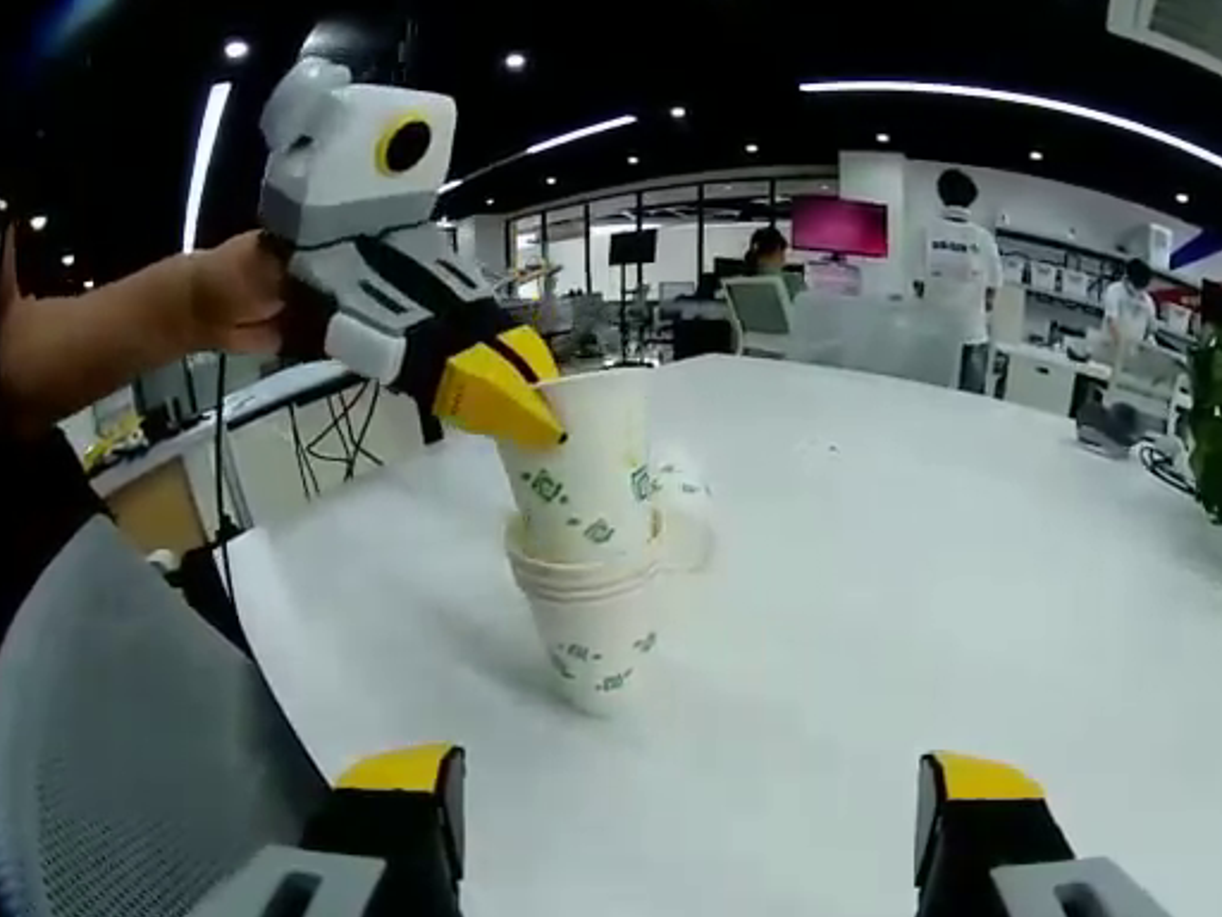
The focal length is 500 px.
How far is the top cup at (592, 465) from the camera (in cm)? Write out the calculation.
Real size ≈ 5.5 cm
Endpoints: (504, 465), (647, 465)
Size in pixels = 647 - 504 = 143 px
Depth = focal length × real size / size in pixels = 500 × 5.5 / 143 = 19.2 cm
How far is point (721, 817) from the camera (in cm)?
17.8
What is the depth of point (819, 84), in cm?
266.6
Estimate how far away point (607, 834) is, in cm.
17.0
